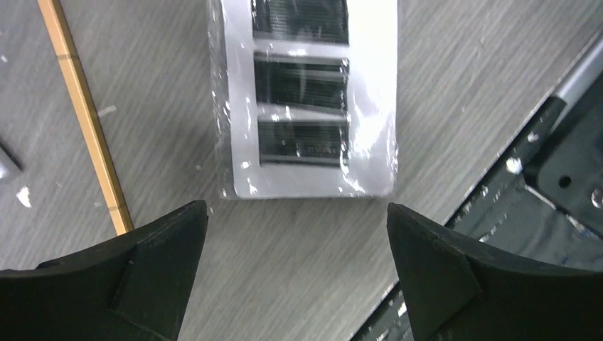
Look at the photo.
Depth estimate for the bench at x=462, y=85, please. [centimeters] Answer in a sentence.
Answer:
The camera is separated from the bench at x=462, y=85 by 14.9 centimeters.
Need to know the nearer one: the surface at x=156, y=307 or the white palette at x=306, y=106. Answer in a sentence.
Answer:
Checking the surface at x=156, y=307 against the white palette at x=306, y=106, the one with less depth is the surface at x=156, y=307.
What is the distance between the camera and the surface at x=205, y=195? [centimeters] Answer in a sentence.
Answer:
From where the picture was taken, the surface at x=205, y=195 is about 15.9 centimeters away.
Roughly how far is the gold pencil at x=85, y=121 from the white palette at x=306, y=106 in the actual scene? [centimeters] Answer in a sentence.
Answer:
Measured point to point, the gold pencil at x=85, y=121 and the white palette at x=306, y=106 are 10.5 centimeters apart.
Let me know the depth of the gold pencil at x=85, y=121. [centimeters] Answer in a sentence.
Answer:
Measured from the camera, the gold pencil at x=85, y=121 is 14.5 centimeters away.
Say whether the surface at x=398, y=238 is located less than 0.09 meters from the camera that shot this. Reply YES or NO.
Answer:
NO.
